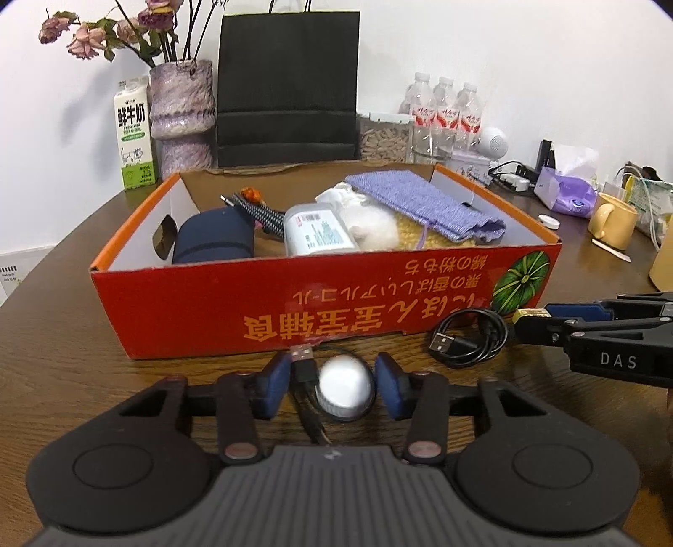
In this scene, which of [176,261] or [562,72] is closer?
[176,261]

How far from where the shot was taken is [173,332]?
17.0cm

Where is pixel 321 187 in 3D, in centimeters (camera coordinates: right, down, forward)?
(-1.6, -11.4, 37.2)

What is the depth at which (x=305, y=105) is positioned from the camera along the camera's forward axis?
502 mm

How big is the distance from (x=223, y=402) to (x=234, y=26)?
0.608m

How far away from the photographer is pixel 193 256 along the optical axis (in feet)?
0.710

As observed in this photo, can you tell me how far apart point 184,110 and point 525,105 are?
809 millimetres

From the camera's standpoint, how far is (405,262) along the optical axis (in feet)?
0.569

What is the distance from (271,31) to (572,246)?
618 millimetres

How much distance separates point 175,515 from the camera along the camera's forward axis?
0.036m

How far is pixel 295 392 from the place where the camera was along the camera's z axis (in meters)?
0.165

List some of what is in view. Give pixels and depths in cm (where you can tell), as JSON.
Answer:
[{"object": "table", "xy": [63, 362]}, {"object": "white puck charger", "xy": [346, 390], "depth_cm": 15.3}, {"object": "red box", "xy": [261, 303], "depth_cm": 17.0}]

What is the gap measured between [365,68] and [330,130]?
200 millimetres

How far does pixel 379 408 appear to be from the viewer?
6.40 inches

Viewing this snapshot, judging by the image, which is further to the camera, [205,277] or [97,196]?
[97,196]

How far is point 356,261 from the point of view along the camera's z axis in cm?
16.6

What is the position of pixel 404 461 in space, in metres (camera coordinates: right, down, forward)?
(0.015, 0.038, 0.057)

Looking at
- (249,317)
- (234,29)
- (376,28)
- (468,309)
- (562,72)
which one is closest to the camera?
(249,317)
